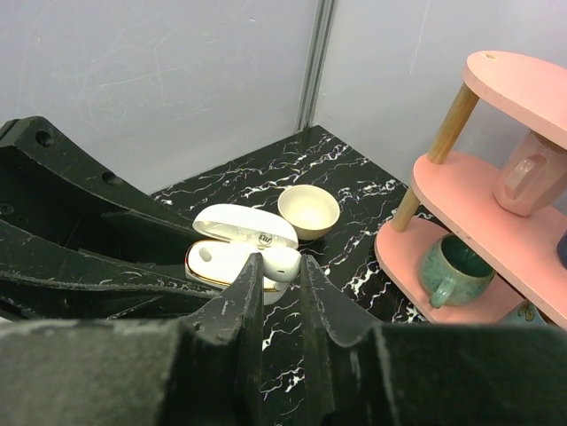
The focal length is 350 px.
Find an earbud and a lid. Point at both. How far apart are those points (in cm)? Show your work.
Earbud: pixel (282, 261), depth ≈ 14.0 cm
Lid: pixel (227, 222), depth ≈ 16.8 cm
Gap across the image ≈ 3.1 cm
Depth gap = 16.8 - 14.0 = 2.8 cm
Total distance = sqrt(gap across the image^2 + depth gap^2) = sqrt(3.1^2 + 2.8^2) = 4.2 cm
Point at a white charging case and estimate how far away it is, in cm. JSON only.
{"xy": [243, 231], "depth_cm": 16.9}
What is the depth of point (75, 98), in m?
0.53
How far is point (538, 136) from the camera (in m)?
0.43
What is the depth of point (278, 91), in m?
0.82
